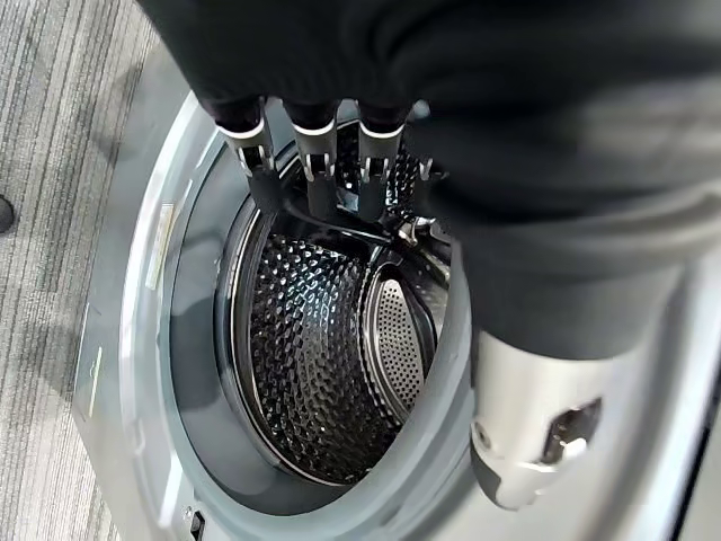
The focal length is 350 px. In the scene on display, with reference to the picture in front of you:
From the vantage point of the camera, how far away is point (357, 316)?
0.70 metres

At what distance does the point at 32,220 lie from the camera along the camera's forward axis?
467 mm

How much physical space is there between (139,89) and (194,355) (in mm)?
433

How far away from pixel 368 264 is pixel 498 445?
0.60 meters

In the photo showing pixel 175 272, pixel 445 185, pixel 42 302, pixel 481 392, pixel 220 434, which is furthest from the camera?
pixel 42 302

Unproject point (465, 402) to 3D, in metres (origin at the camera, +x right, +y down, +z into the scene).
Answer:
(0.040, 0.046, 0.143)

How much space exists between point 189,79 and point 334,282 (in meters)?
0.58

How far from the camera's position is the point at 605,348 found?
0.213 feet

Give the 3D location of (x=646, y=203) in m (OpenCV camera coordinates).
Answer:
(0.040, -0.013, 0.051)

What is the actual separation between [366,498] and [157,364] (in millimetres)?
274

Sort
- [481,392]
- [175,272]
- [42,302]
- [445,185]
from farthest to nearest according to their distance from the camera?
[42,302] > [175,272] > [481,392] > [445,185]

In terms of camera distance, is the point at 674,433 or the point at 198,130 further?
the point at 198,130

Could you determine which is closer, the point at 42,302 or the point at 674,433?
the point at 674,433

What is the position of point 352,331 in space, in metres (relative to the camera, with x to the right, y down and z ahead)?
(-0.034, 0.084, 0.693)

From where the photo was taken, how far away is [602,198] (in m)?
0.05

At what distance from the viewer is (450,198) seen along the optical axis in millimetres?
66

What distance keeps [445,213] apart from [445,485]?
0.13 m

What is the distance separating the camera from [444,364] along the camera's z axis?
14.6 cm

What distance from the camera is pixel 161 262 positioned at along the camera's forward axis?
36.5 centimetres

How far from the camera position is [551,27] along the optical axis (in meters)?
0.04

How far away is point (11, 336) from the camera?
0.48 metres

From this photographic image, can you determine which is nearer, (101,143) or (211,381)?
(211,381)

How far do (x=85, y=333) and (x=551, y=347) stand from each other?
2.119 ft
